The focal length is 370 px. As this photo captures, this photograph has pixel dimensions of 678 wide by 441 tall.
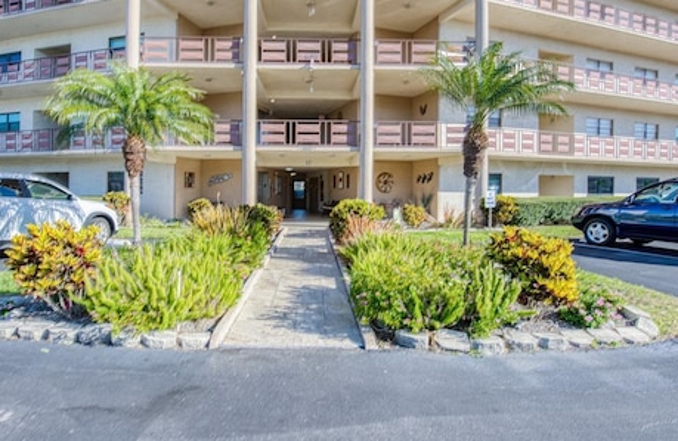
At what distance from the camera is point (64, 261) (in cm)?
444

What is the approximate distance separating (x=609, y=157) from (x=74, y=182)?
27.0 metres

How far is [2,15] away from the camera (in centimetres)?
1640

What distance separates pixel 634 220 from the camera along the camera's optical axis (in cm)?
1048

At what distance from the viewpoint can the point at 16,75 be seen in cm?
1695

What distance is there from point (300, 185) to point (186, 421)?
2496cm

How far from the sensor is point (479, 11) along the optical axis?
14.9 m

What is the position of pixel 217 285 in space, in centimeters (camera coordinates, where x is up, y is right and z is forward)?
(-85, -162, 492)

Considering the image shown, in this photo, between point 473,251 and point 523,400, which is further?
point 473,251

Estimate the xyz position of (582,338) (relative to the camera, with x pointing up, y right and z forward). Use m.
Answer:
(-1.33, 2.78, 4.60)

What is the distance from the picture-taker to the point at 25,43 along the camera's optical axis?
1778 cm

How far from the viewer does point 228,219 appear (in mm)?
8845

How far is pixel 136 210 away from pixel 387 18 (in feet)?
47.1

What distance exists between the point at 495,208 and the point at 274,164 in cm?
1055

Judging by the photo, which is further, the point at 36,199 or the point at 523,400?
the point at 36,199

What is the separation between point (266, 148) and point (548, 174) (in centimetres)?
1487

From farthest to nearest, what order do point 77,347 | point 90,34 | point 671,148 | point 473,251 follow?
1. point 671,148
2. point 90,34
3. point 473,251
4. point 77,347

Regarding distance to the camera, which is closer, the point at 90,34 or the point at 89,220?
the point at 89,220

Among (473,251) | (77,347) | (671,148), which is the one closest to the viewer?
(77,347)

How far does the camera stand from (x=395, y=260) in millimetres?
6016

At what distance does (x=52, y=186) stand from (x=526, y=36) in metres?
20.7

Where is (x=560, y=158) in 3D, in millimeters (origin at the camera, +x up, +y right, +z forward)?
(3065, 10620, 18432)

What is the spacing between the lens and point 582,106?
789 inches
